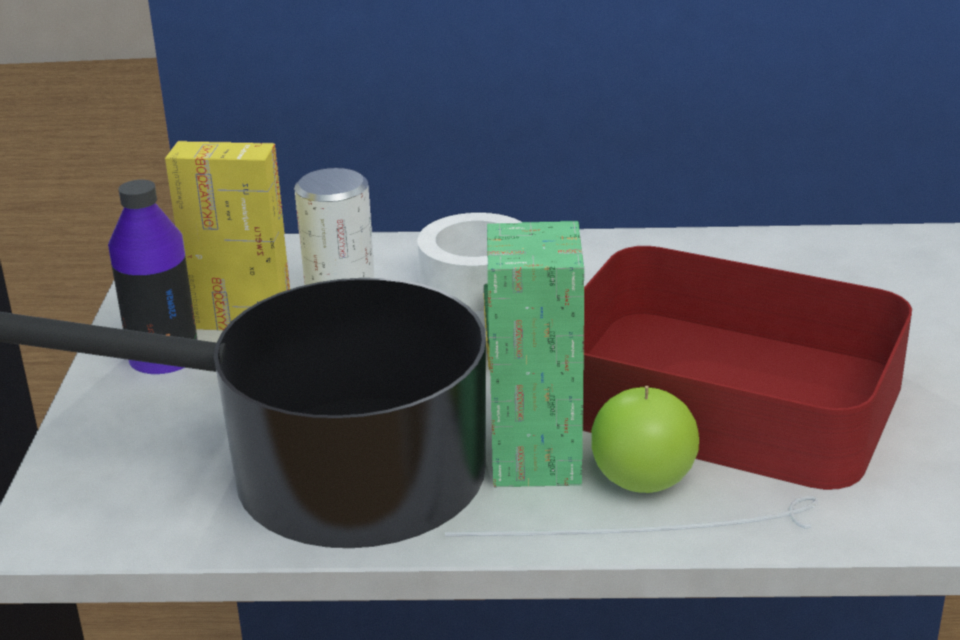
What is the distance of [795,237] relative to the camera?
4.678 ft

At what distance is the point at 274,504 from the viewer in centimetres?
102.2

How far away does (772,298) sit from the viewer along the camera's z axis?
4.039ft

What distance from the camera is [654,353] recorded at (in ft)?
4.053

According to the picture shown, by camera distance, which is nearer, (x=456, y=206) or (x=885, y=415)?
(x=885, y=415)

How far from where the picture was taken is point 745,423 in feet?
3.502

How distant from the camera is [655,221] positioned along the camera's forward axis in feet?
5.572

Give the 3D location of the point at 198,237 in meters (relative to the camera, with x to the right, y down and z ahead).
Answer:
(-0.248, -0.073, 1.249)

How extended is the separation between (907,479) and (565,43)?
709mm

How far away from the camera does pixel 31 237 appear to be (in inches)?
132.39

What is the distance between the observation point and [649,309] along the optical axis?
1.292m

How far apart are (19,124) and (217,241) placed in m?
2.975

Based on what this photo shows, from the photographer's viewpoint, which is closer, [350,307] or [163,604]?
[350,307]

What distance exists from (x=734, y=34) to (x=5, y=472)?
0.924m

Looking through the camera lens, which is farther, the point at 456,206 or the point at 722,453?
the point at 456,206

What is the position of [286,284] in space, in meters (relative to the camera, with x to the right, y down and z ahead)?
(-0.176, -0.032, 1.291)

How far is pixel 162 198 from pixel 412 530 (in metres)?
2.653
